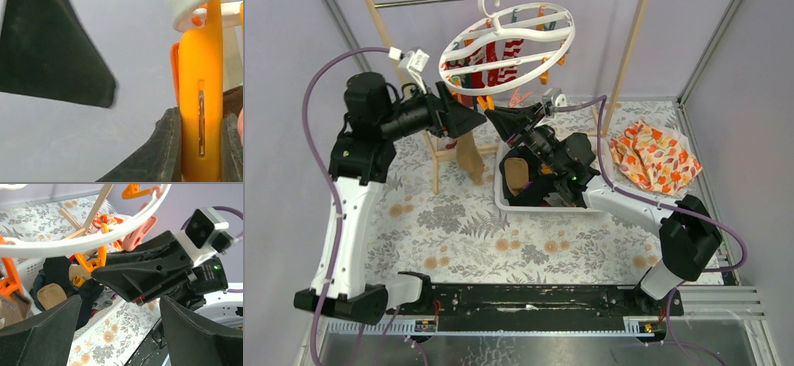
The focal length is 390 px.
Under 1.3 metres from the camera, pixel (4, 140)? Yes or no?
yes
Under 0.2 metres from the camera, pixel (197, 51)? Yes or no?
yes
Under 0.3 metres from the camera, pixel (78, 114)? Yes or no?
no
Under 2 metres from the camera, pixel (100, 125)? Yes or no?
yes
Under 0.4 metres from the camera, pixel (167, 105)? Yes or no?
no
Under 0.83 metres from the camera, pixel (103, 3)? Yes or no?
yes
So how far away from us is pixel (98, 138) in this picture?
0.696 metres
